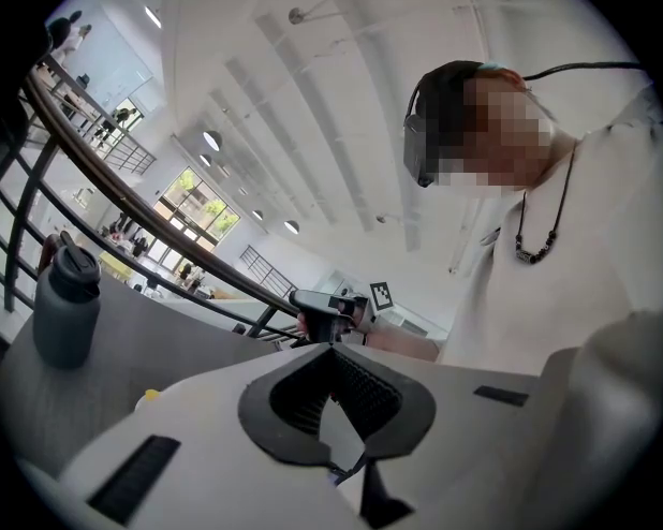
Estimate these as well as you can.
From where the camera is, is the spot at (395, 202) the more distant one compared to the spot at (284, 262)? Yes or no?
No
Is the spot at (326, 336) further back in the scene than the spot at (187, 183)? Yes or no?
No
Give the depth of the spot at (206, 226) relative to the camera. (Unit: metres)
4.97 m
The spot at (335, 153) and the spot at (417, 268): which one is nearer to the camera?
The spot at (335, 153)
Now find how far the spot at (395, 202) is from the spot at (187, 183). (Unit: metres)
6.14 m
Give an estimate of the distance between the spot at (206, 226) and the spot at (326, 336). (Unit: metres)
6.70 m
